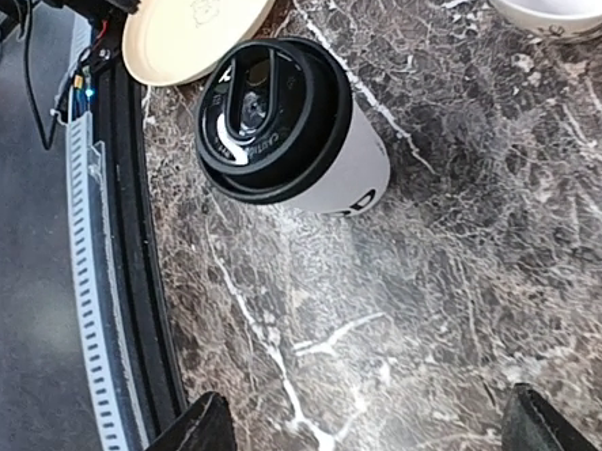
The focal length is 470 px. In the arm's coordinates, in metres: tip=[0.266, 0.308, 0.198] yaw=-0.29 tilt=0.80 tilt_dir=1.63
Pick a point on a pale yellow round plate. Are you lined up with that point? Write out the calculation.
Pale yellow round plate: at (204, 2)
Where the gripper would land if lowered straight down: (474, 352)
Gap right in the image ≈ -0.242 m
Gap up in the image ≈ 0.321 m
Image right, in the arm's axes = (cos(yaw), sin(yaw)) = (cos(-0.29), sin(-0.29)) = (0.958, -0.286)
Image up, in the arm's axes = (-sin(yaw), cos(yaw)) = (0.286, 0.958)
Move = gap right * image right + gap up * image up = -0.242 * (0.958, -0.286) + 0.321 * (0.286, 0.958) = (-0.140, 0.377) m
New position = tip + move = (0.266, 0.308) + (-0.140, 0.377) = (0.126, 0.685) m
Length of the move = sqrt((-0.140)^2 + 0.377^2) = 0.402 m
Lined up (within 0.02 m)? 0.402 >= 0.02, so no
